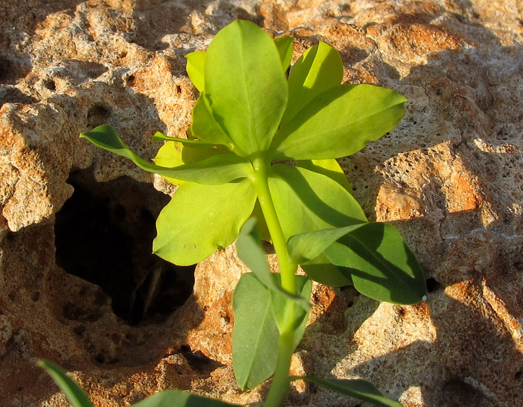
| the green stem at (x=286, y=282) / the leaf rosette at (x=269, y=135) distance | 30 mm |
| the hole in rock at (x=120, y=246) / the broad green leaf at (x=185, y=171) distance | 81 mm |
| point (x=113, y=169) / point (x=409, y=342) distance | 82 mm |
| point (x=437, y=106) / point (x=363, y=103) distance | 45 mm |
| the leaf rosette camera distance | 163 mm |
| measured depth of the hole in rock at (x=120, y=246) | 230 mm |
